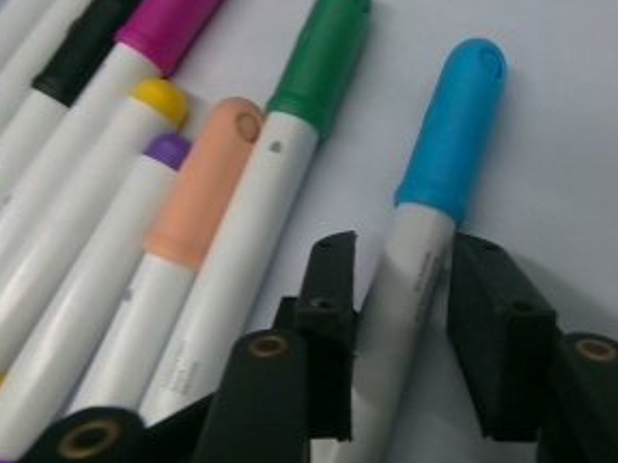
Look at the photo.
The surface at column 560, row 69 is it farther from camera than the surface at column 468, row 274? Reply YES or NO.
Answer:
YES.
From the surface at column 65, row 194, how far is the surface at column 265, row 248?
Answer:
61 mm.
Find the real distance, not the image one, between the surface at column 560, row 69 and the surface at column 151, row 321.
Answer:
124 mm.
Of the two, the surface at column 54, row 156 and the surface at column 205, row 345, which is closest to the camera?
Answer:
The surface at column 205, row 345.
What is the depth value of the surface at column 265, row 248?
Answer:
119 mm.
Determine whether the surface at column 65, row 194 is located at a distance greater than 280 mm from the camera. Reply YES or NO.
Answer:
NO.
